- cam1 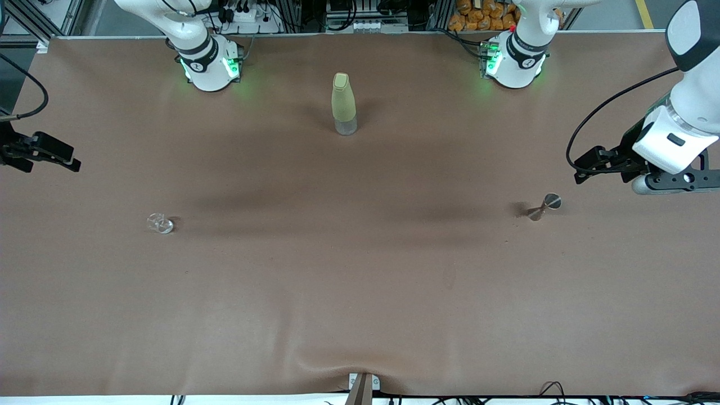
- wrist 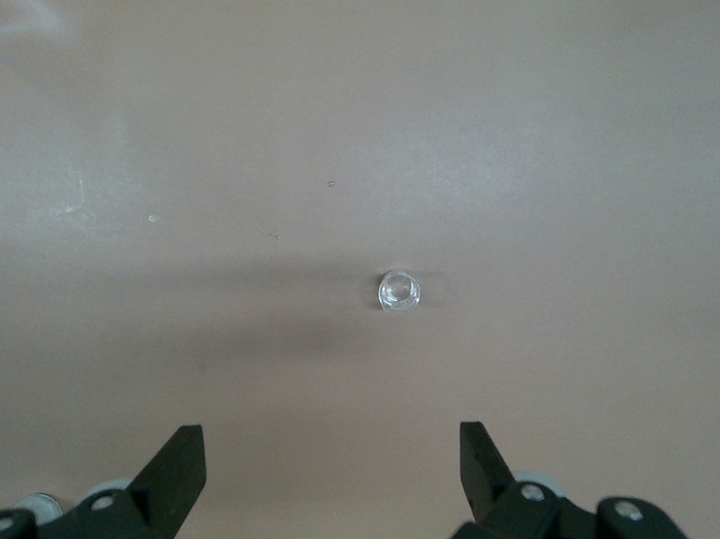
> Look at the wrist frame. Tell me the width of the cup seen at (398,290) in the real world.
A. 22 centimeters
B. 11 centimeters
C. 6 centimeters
C
